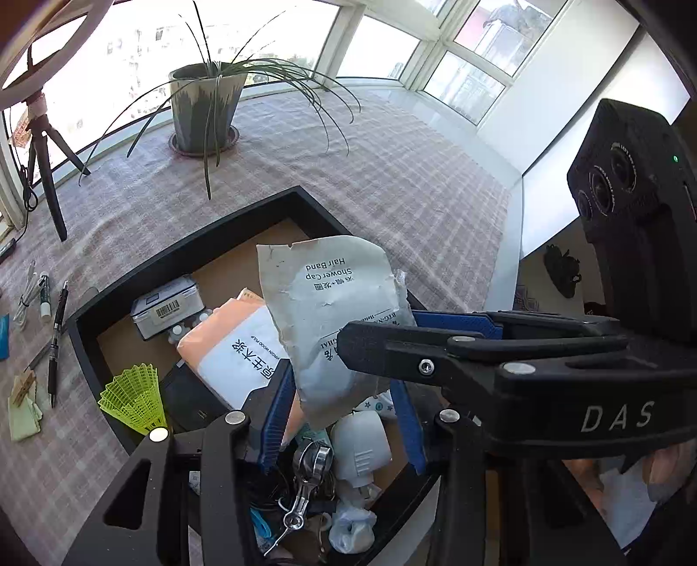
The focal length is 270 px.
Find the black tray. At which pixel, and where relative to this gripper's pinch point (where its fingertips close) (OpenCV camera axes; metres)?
(244, 213), offset (-0.113, -0.128, 0.147)

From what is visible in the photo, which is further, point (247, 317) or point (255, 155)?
point (255, 155)

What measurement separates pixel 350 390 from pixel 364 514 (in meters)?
0.167

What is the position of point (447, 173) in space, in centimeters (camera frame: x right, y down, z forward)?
(27.3, -32.5, 62.3)

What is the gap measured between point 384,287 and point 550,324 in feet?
0.277

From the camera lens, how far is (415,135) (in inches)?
27.34

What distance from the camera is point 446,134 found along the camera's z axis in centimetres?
83.2

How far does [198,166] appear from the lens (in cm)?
34.8

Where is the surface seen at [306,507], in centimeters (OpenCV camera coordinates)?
(-3.0, 16.5, 15.8)

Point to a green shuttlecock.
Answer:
(131, 399)

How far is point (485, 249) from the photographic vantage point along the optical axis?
50.5 cm

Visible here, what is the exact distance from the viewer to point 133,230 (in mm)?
263

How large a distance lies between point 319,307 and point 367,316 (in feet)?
0.071

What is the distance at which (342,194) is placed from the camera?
1.371 feet

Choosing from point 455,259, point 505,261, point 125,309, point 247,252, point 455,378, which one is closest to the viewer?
point 455,378

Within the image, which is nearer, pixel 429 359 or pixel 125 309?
pixel 429 359

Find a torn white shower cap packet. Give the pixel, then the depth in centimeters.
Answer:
(336, 313), 11.8 centimeters

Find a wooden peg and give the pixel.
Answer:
(22, 392)

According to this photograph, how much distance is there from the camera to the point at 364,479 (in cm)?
19.0

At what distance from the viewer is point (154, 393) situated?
0.156 metres

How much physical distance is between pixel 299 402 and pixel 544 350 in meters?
0.155

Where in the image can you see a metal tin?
(168, 307)

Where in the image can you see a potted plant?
(205, 109)
